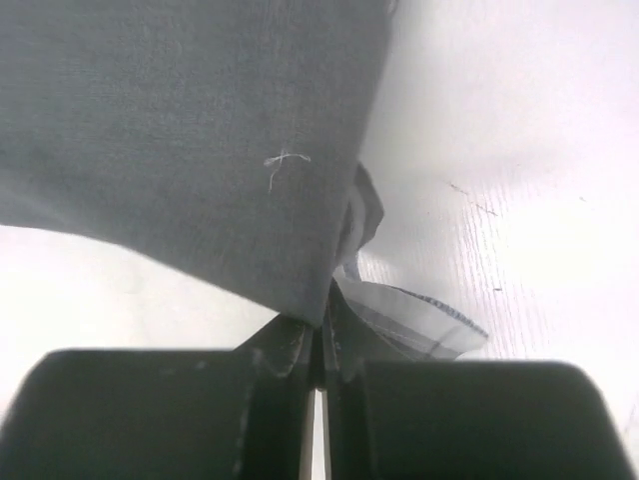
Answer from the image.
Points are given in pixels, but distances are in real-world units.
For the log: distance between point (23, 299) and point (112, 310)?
108 millimeters
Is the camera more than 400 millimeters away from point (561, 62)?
no
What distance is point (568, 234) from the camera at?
243 millimeters
